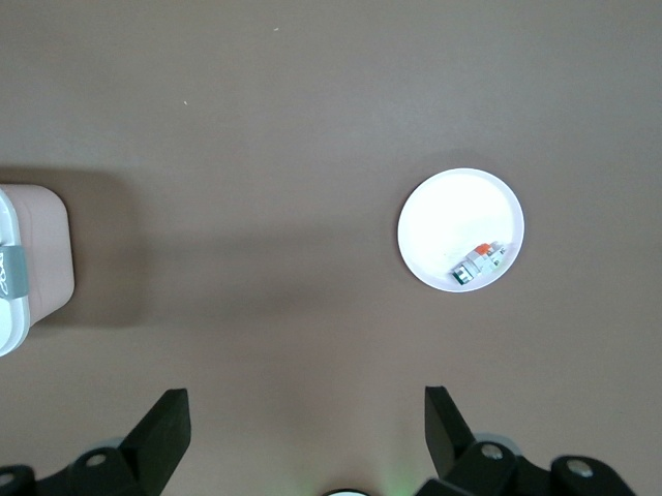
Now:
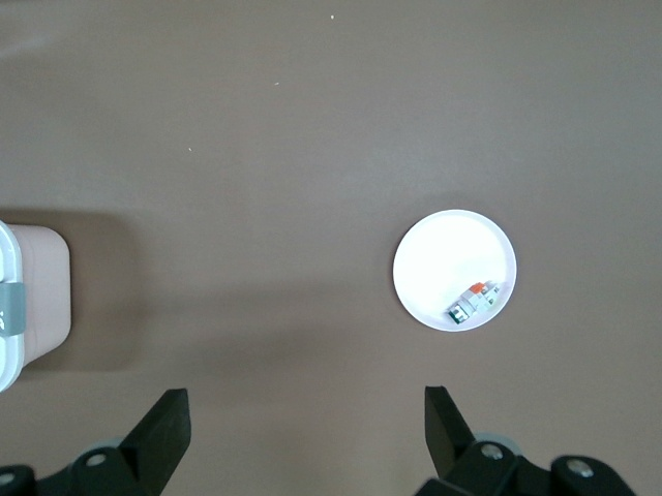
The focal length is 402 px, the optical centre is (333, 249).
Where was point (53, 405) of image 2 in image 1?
[63, 360]
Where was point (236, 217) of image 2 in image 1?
[236, 175]
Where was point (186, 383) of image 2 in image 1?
[192, 340]
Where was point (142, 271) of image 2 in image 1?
[142, 230]
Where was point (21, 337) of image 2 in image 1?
[25, 299]
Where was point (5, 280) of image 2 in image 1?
[3, 243]
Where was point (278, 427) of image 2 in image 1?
[283, 381]
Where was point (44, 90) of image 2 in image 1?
[24, 34]
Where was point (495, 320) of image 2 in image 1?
[500, 282]
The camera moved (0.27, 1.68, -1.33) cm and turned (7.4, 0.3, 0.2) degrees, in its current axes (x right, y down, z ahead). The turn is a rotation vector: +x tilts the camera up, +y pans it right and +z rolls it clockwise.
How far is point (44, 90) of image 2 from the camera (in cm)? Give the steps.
In image 1: (24, 34)
Lens distortion: small
With the camera's turn undone = (24, 34) rotated by (-7.4, -0.3, -0.2) degrees = (38, 97)
Parallax in y = 97 − 90 = 7 px, too small to triangulate
Depth by eye ≈ 61.5 cm
